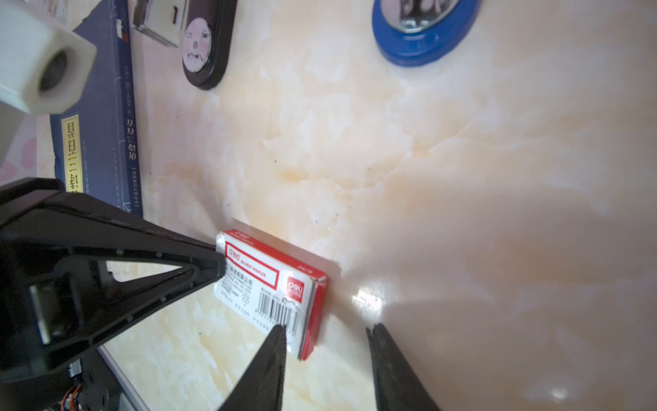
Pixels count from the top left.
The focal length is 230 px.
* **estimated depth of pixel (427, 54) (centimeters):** 8.2
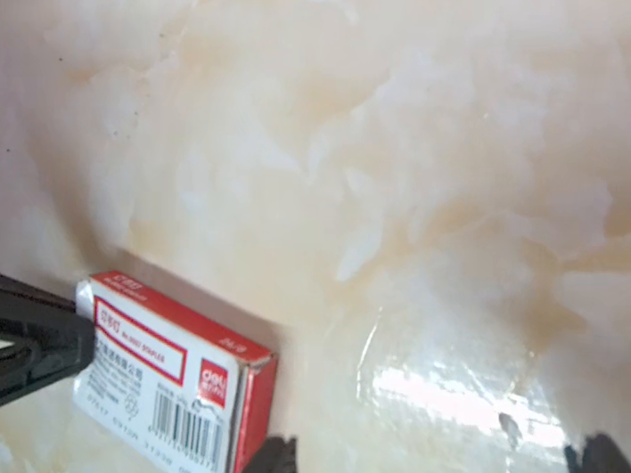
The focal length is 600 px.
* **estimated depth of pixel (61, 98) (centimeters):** 22.5
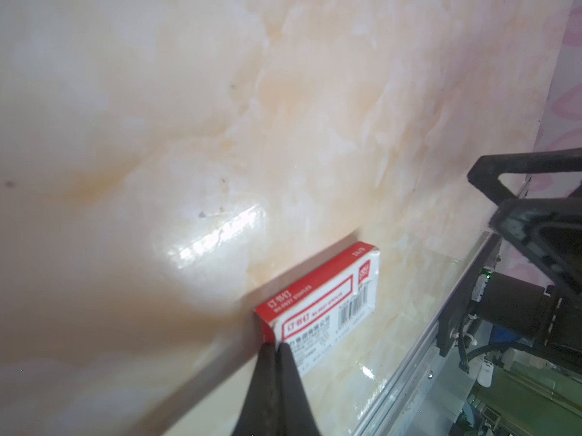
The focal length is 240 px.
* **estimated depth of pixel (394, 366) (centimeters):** 22.9
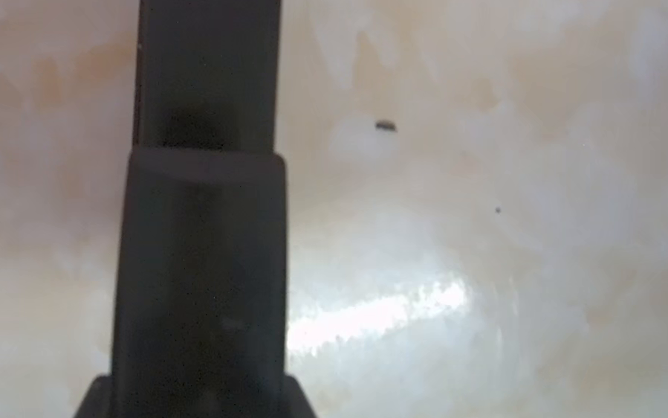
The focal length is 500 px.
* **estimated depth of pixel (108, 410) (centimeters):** 8.1
